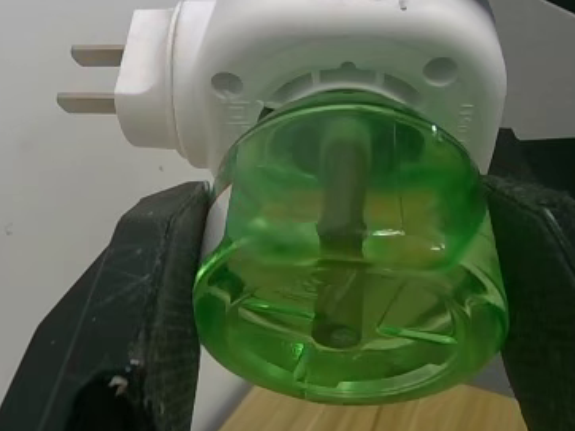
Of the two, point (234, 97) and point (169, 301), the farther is point (234, 97).
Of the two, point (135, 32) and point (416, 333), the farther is point (135, 32).
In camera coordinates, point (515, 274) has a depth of 3.2 inches.
